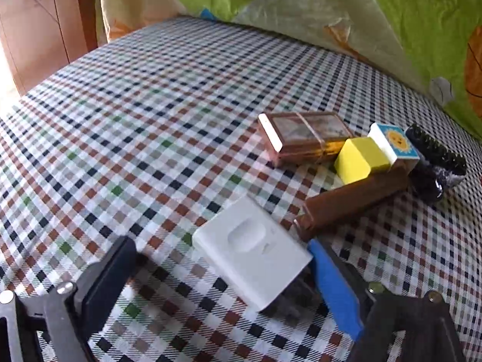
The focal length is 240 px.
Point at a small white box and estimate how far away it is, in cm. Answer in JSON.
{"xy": [250, 249], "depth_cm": 9.8}
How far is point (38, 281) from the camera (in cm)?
9.4
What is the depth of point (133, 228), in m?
0.122
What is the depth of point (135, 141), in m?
0.162
